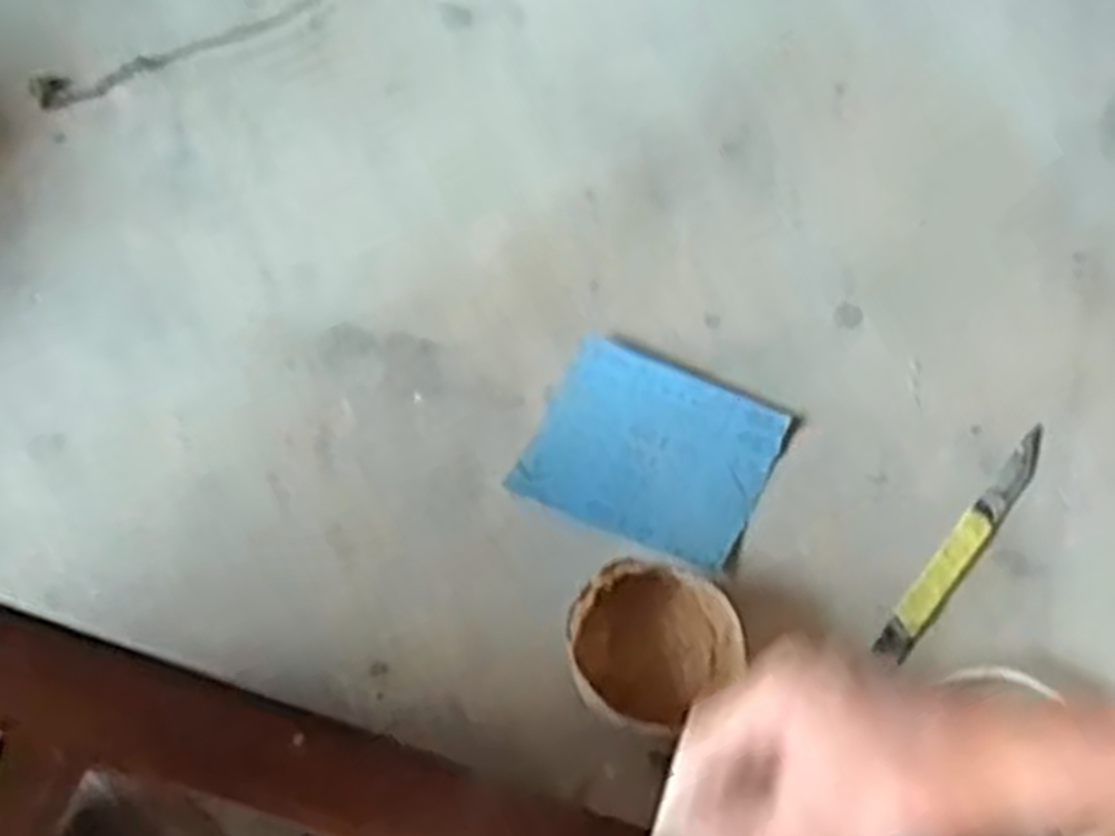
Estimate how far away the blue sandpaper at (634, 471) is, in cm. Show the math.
Edge pixels: (547, 403), (758, 504)
Real size across the view ~ 14.1 cm
Apparent size = sqrt((758 - 547)**2 + (504 - 403)**2) = 234 px
Focal length ~ 1250 px
Depth = focal length * real size / apparent size = 1250 * 14.1 / 234 = 75.3 cm
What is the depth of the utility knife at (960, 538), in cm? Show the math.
Edge pixels: (1042, 430), (880, 658)
Real size across the view ~ 16.5 cm
Apparent size = sqrt((1042 - 880)**2 + (658 - 430)**2) = 280 px
Depth = focal length * real size / apparent size = 1250 * 16.5 / 280 = 73.7 cm
